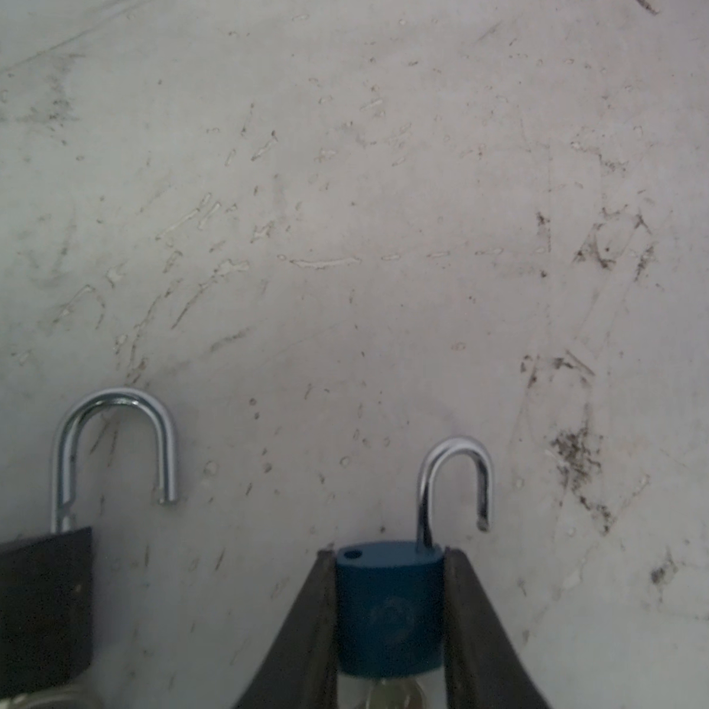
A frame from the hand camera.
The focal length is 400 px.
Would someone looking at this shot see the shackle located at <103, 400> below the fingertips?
no

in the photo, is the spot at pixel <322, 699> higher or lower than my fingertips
lower

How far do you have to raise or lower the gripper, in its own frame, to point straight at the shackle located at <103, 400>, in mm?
up 31

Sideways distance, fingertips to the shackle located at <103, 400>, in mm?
left 74

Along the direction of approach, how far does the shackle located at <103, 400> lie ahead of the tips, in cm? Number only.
2.6

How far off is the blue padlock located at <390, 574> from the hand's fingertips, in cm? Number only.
0.9

